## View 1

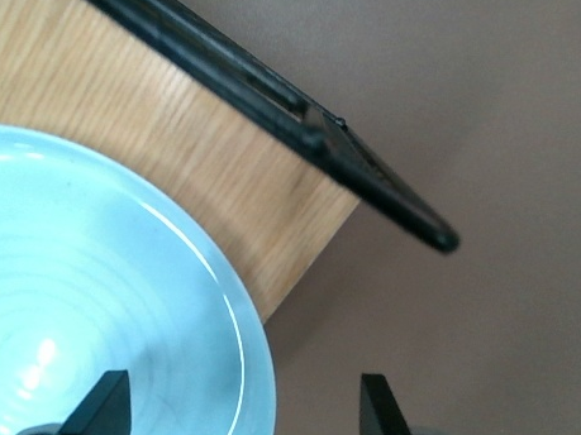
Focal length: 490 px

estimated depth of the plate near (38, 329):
179 mm.
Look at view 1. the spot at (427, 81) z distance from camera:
309 mm.
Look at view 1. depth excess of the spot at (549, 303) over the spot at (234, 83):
267 mm.
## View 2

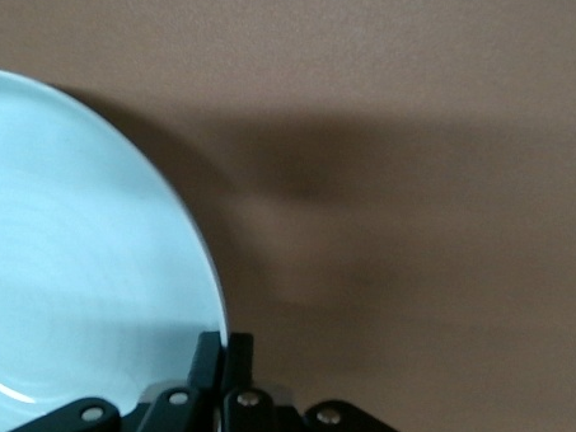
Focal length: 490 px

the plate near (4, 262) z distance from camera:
187 mm.
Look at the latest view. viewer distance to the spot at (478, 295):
192 mm.
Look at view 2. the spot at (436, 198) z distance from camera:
182 mm.
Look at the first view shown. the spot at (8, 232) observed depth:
170 mm.
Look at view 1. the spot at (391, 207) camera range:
80 mm.
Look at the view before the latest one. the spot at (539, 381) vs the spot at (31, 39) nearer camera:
The spot at (31, 39).
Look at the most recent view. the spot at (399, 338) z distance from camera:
198 mm.
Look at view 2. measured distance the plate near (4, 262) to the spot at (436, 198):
167 mm.
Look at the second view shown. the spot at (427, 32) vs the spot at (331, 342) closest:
The spot at (427, 32).
